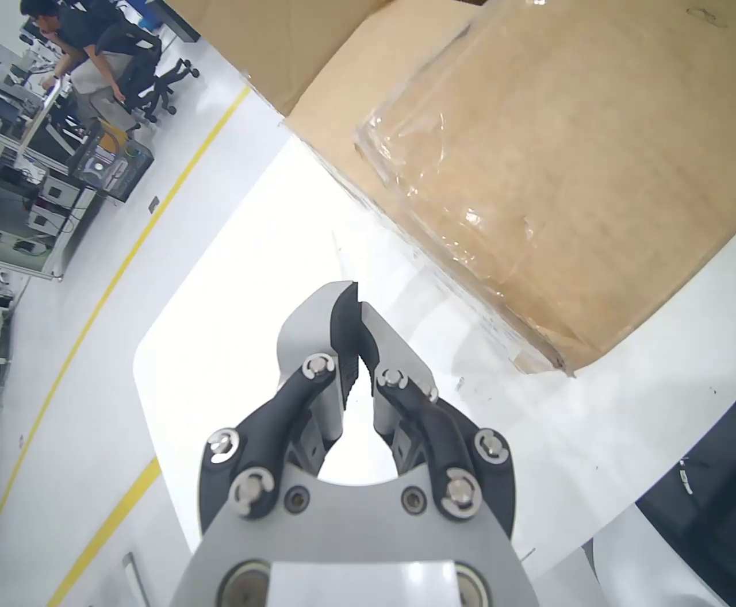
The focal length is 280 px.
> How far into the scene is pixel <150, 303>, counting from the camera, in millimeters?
roughly 1684mm
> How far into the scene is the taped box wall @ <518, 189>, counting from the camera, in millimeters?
roughly 111mm
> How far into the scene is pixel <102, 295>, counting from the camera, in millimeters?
roughly 2051mm
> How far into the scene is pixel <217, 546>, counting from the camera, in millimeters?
roughly 51mm
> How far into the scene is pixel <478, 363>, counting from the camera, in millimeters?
roughly 254mm
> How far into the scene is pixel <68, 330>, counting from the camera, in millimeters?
roughly 2235mm
